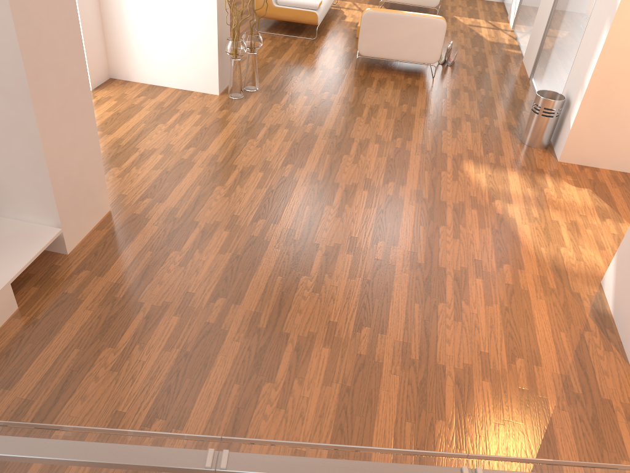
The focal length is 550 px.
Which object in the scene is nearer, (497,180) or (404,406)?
(404,406)

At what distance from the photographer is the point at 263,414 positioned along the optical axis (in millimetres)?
2415

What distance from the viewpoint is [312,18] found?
22.3 ft

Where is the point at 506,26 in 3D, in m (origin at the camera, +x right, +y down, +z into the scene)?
(2.92, -3.19, 8.31)

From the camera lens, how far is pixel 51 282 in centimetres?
298

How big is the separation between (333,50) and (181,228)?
13.2 ft

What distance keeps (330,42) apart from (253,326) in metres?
5.04

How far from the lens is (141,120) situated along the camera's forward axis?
4686 millimetres

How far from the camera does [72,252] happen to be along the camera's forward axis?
10.5 feet

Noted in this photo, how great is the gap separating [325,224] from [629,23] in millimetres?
2711

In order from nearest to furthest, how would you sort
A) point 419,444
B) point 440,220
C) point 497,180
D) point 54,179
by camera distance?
point 419,444, point 54,179, point 440,220, point 497,180

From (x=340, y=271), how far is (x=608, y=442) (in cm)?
159

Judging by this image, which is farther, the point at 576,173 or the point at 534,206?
the point at 576,173

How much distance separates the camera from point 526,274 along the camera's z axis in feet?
11.1

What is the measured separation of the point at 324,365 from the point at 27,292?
1.63m

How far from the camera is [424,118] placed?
5219 mm

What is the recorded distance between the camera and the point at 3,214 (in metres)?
3.10

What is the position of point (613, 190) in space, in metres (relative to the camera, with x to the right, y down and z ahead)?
(2.39, -0.37, 4.37)

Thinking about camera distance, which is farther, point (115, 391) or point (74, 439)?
point (115, 391)

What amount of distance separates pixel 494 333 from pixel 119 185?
2650 mm

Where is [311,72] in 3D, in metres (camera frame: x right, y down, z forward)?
(-0.04, -1.80, 5.99)

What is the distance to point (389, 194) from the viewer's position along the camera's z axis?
13.2 feet

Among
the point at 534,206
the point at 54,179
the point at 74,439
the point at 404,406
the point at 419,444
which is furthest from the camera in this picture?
the point at 534,206
